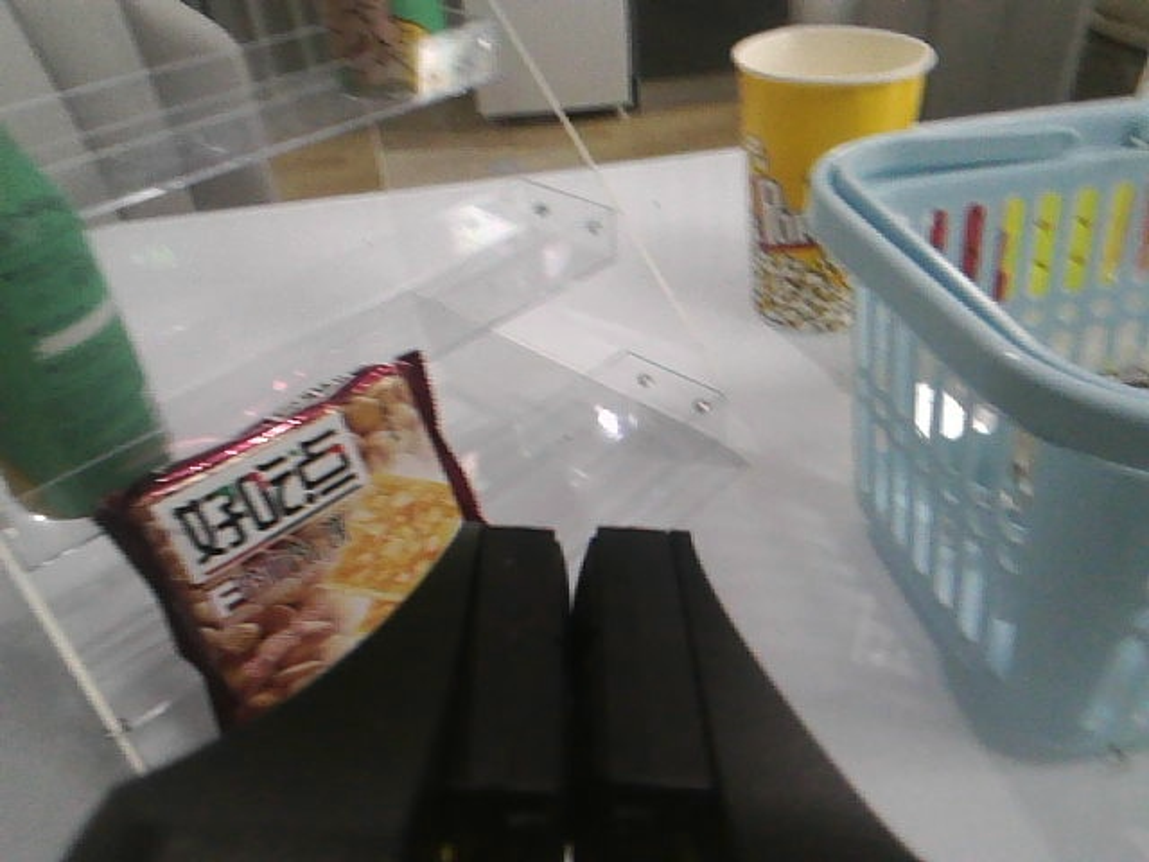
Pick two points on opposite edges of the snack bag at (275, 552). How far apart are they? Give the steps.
Physical span ≈ 13.4 cm
Opposite edges: (168, 617), (448, 449)
Span in the image = √((448 − 168)² + (617 − 449)²) = 327 px
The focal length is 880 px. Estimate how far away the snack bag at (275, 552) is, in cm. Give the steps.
Depth = focal length × physical span ÷ span in the image = 880 × 13.4 ÷ 327 = 36.1 cm
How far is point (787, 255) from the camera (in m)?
0.60
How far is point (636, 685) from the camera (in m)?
0.08
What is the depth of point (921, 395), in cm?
35.3
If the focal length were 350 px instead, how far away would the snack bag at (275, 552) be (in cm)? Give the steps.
Depth = focal length × physical span ÷ span in the image = 350 × 13.4 ÷ 327 = 14.3 cm
